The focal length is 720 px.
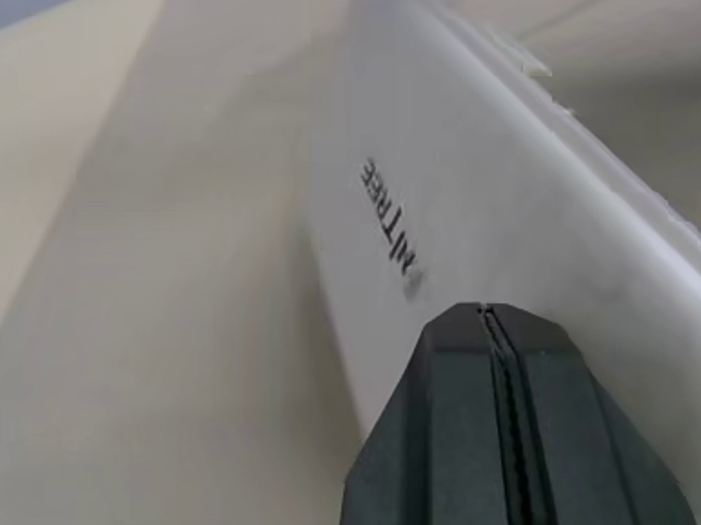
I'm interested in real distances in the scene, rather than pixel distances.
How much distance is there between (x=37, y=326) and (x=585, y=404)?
0.897ft

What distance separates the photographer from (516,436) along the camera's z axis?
6.6 cm

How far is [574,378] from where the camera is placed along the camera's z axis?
7.1 centimetres

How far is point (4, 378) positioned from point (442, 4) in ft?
0.702

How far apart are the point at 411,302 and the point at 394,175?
0.030 m

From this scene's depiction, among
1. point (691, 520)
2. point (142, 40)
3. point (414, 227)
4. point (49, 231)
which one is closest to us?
point (691, 520)

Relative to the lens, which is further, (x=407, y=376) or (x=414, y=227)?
(x=414, y=227)

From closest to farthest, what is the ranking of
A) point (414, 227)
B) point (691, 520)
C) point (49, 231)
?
point (691, 520), point (414, 227), point (49, 231)

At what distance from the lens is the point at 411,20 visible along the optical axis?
0.164m

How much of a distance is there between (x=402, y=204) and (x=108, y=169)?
0.935ft

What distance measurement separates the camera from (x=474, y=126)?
12.9 centimetres

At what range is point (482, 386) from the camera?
0.228 ft

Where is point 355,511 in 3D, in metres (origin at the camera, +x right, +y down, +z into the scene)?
(0.000, 0.022, 0.062)

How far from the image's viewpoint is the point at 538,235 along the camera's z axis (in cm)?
10.5

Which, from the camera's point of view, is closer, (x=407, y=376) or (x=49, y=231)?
(x=407, y=376)

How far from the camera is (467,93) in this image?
0.134 metres

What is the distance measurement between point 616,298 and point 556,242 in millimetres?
15

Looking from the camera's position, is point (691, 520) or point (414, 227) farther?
point (414, 227)

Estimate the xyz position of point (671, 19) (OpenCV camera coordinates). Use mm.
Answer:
(137, -105, 295)

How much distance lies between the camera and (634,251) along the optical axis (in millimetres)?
89

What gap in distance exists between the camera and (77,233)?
35.1cm

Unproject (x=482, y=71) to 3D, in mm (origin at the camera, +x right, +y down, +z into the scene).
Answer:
(25, -36, 134)
